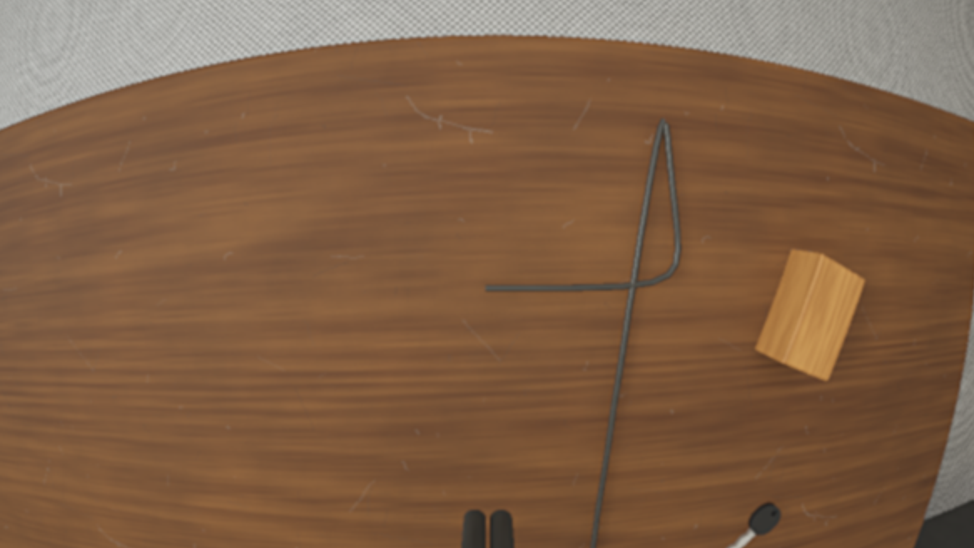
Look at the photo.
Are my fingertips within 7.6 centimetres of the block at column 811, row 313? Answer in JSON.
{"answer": false}

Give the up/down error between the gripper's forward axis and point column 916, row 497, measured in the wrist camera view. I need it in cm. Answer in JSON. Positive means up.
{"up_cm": -9.8}

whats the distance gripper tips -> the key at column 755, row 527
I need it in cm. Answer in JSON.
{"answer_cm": 21.4}

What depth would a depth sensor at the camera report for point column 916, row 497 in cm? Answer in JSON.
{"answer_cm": 28.1}

